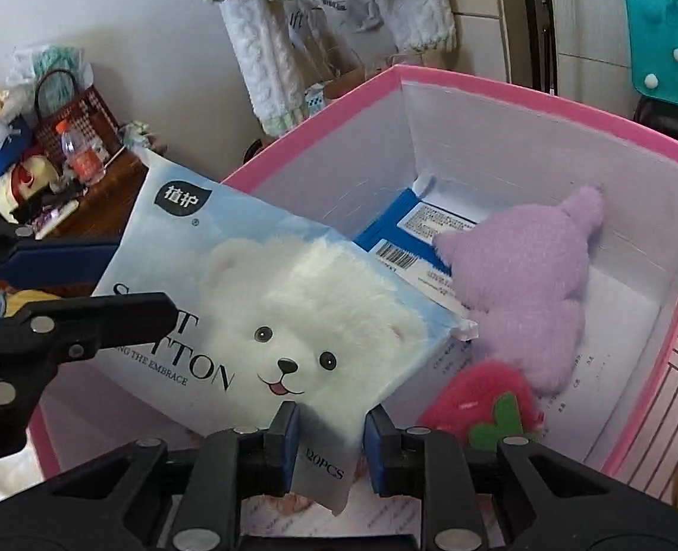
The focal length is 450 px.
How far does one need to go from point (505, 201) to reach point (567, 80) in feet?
2.524

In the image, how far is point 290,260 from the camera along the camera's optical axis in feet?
0.503

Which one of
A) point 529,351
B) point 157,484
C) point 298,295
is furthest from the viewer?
point 529,351

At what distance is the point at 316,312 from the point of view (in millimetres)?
154

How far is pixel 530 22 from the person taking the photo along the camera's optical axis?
59.5cm

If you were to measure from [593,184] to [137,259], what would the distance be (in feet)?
0.720

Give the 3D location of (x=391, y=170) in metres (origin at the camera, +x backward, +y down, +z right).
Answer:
(-0.291, -0.071, 0.035)

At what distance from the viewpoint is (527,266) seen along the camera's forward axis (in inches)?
7.82

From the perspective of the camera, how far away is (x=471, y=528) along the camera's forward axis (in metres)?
0.061

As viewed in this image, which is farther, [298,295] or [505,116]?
[505,116]

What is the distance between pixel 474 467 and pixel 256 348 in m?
0.090

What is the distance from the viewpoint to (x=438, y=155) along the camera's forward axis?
28.7 cm

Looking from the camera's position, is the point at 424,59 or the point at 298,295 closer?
the point at 298,295

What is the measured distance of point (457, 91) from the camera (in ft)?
0.780

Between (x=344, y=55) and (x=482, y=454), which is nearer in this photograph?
(x=482, y=454)

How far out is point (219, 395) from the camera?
0.154 metres

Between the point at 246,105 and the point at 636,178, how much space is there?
140.2 centimetres

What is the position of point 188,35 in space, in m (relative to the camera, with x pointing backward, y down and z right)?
(-1.156, -0.739, -0.446)

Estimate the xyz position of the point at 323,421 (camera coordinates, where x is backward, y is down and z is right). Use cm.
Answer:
(-14.9, 5.1, -0.5)

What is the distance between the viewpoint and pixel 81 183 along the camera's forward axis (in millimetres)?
881

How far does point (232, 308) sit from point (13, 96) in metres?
1.047

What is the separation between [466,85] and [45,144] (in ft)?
3.486

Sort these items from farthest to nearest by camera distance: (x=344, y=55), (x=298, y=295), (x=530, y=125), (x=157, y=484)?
1. (x=344, y=55)
2. (x=530, y=125)
3. (x=298, y=295)
4. (x=157, y=484)
